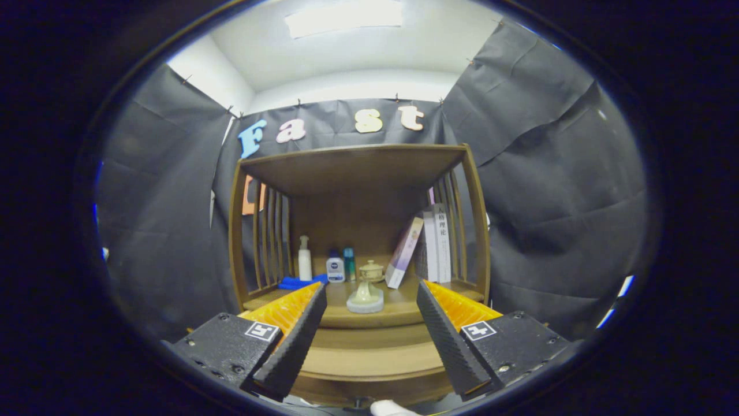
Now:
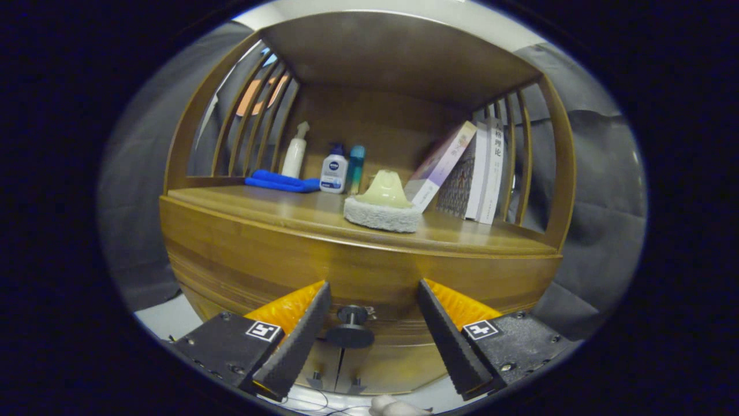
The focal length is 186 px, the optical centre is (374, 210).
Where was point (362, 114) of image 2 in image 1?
[343, 219]
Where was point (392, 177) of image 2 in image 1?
[365, 288]
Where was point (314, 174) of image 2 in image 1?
[322, 271]
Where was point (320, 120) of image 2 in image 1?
[314, 227]
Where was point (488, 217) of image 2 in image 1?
[446, 279]
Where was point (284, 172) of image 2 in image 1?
[301, 276]
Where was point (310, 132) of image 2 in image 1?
[309, 240]
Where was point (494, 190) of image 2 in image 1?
[446, 260]
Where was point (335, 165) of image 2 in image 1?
[335, 265]
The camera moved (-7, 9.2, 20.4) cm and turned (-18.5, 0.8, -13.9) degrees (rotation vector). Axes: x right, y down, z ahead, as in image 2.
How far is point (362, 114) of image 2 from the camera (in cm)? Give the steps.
Same point in image 1: (343, 219)
Lens distortion: too large to triangulate
Depth by eye ≈ 44.1 cm
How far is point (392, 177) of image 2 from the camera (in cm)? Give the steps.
Same point in image 1: (365, 288)
Lens distortion: too large to triangulate
Depth by eye ≈ 18.1 cm
